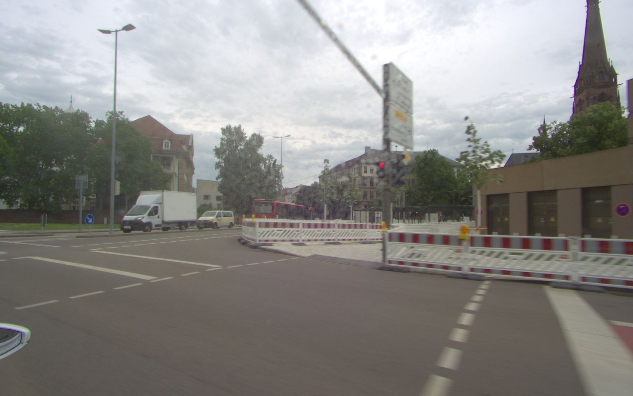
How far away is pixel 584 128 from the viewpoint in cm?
5397

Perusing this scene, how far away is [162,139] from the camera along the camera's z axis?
7246 centimetres

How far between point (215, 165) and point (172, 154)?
11.9 meters

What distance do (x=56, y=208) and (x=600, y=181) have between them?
223ft

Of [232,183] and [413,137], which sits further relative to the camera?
[232,183]

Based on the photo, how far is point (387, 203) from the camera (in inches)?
406

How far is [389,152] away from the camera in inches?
409

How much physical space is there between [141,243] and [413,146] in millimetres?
12884

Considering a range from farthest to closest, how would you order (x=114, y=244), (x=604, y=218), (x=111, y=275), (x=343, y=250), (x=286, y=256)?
1. (x=604, y=218)
2. (x=114, y=244)
3. (x=343, y=250)
4. (x=286, y=256)
5. (x=111, y=275)

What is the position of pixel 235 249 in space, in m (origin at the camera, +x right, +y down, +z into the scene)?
(-3.48, 1.89, 13.90)

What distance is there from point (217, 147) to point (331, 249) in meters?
66.1

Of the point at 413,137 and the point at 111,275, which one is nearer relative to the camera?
the point at 111,275

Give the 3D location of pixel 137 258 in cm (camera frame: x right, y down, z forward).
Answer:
(-563, 165, 1015)

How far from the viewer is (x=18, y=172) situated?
162 feet

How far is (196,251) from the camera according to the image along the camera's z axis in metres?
12.8

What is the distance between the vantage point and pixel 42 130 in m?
51.5

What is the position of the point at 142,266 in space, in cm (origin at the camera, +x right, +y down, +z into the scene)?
(-469, 162, 869)

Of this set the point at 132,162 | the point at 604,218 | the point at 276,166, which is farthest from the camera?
the point at 276,166

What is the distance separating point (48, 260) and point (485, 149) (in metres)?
17.0

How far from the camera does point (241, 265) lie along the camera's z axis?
9.25 m

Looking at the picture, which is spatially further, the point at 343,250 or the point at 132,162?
the point at 132,162

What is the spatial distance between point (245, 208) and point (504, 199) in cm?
5507

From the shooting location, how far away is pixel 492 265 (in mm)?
9728
